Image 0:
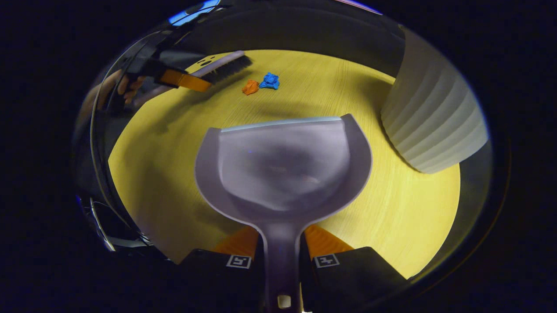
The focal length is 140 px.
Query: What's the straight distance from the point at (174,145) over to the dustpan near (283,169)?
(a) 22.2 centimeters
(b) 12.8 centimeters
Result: a
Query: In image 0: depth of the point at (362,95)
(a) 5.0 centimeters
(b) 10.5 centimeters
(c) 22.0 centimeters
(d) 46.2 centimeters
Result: c
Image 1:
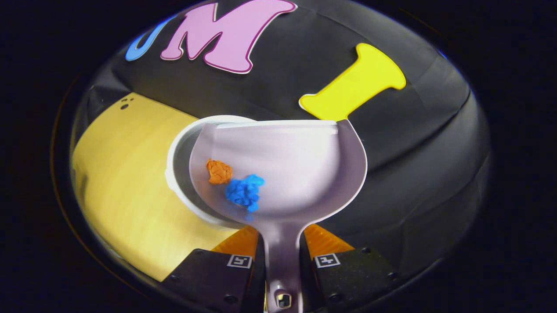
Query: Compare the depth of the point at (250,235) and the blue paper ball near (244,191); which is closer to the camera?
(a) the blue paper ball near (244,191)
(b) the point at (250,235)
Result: b
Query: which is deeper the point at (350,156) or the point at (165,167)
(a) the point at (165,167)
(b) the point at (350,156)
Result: a
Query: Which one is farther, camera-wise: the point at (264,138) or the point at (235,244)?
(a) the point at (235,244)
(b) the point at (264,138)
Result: b
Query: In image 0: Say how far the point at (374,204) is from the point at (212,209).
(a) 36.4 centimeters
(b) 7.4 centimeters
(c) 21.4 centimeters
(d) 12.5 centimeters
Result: c
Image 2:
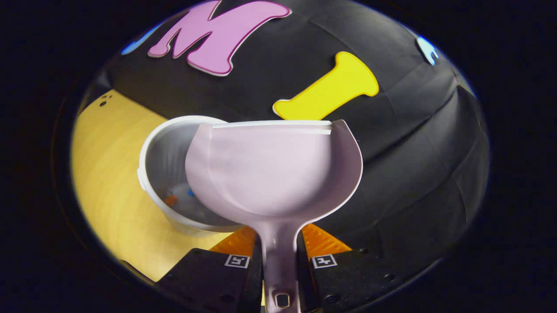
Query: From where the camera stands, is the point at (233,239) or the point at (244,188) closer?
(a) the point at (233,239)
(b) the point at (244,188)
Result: a
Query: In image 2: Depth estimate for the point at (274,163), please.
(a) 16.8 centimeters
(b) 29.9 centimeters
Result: a
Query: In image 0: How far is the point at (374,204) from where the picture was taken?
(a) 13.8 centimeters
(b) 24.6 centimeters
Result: a
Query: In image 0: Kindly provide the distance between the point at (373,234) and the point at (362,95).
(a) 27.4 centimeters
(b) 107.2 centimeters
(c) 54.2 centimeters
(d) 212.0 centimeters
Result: a
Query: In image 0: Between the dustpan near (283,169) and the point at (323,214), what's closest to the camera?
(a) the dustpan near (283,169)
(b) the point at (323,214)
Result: b
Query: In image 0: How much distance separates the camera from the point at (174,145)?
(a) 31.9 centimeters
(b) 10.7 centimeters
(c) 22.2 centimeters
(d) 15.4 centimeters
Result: c
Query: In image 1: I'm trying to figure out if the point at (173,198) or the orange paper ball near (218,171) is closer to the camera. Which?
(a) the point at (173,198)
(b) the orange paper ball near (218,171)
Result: b
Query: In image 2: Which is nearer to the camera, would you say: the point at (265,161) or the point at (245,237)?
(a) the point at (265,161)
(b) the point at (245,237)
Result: b
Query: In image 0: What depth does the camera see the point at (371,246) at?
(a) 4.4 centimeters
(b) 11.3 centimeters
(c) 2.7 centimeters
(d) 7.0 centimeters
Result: b
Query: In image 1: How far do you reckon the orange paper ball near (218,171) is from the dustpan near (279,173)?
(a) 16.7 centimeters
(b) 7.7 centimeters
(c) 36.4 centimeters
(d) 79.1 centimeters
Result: b
